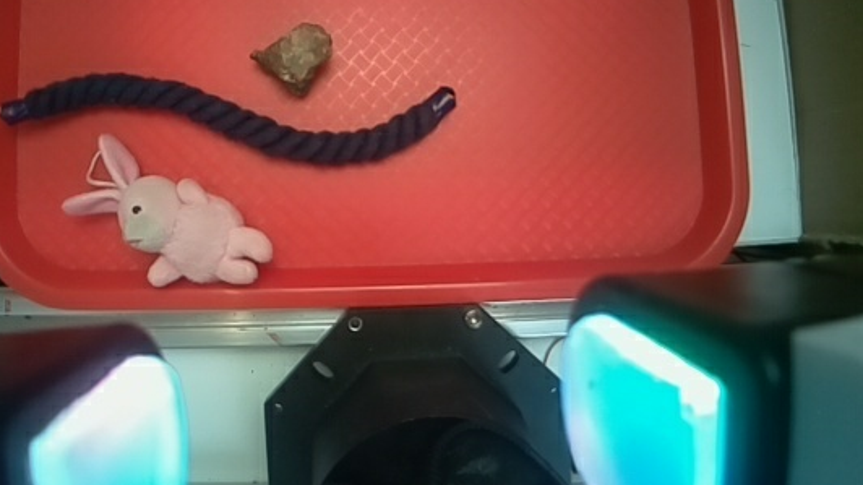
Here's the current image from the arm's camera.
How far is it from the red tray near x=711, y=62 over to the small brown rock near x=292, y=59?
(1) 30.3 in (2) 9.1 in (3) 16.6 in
2
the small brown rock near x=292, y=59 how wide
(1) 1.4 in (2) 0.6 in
1
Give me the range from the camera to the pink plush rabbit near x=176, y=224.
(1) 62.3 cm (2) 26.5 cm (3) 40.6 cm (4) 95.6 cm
2
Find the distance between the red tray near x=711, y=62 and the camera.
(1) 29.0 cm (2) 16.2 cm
1
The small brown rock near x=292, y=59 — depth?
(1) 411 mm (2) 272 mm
2
